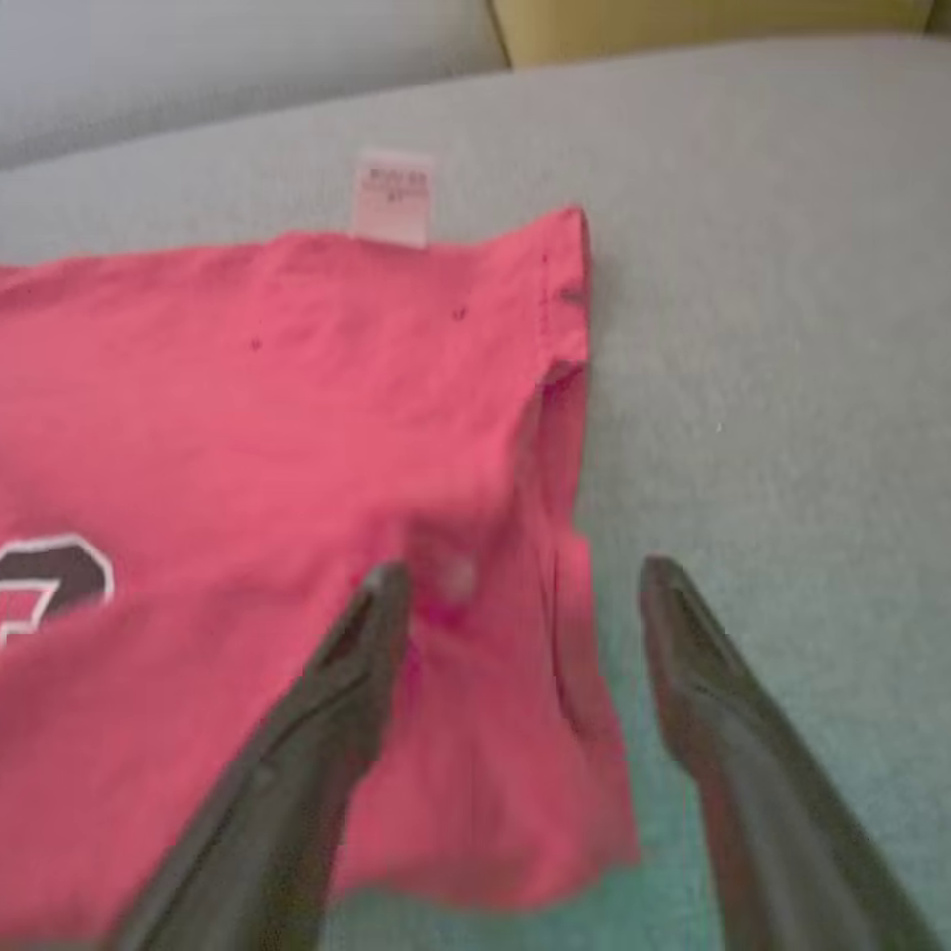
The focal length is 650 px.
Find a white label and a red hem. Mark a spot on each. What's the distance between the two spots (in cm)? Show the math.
White label: pixel (394, 197), depth ≈ 21.5 cm
Red hem: pixel (514, 398), depth ≈ 18.5 cm
Difference in the image plane ≈ 8.3 cm
Depth difference = 21.5 − 18.5 = 3.0 cm
Straight-line distance = √(difference in the image plane² + depth difference²) = √(8.3² + 3.0²) = 8.8 cm
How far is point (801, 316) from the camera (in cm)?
21.4
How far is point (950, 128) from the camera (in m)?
0.279
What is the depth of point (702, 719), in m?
0.083
